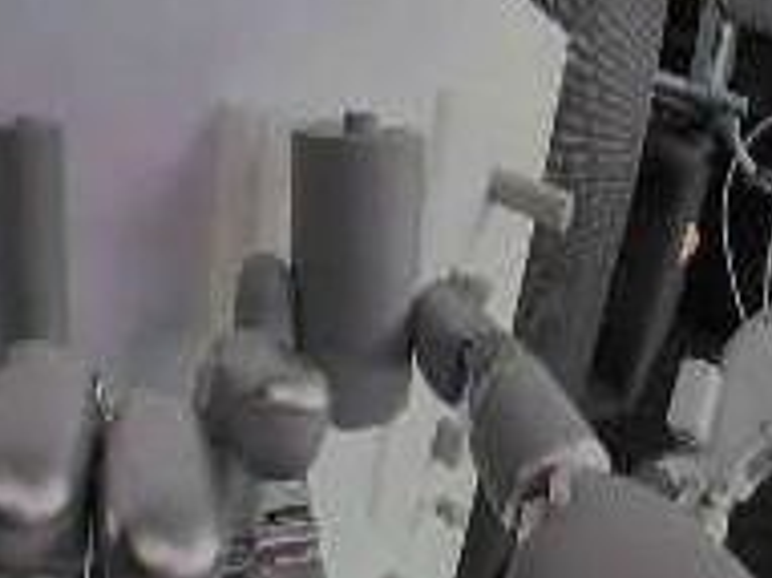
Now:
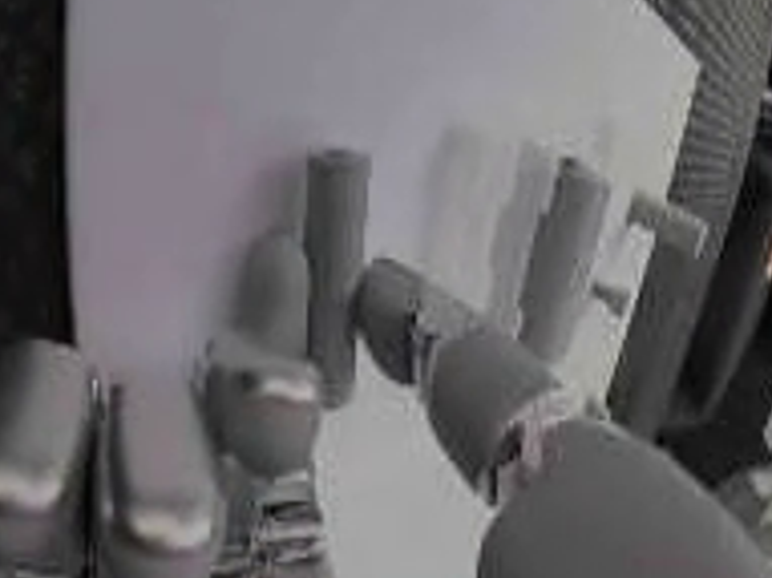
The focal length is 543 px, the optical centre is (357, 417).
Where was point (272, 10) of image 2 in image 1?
out of view
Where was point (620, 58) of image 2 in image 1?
[462, 28]
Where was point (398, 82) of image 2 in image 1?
[146, 69]
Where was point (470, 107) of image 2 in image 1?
[253, 88]
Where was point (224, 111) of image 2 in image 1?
out of view
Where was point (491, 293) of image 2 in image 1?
hidden
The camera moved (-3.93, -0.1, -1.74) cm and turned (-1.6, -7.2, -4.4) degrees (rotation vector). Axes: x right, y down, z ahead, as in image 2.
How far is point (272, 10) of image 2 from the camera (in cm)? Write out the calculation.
Same point in image 1: out of view, so can't triangulate
Depth ~ 9.8 cm
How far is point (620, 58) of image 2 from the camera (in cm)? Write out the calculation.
Same point in image 1: (462, 28)
Lens distortion: too large to triangulate
Depth ~ 20.6 cm
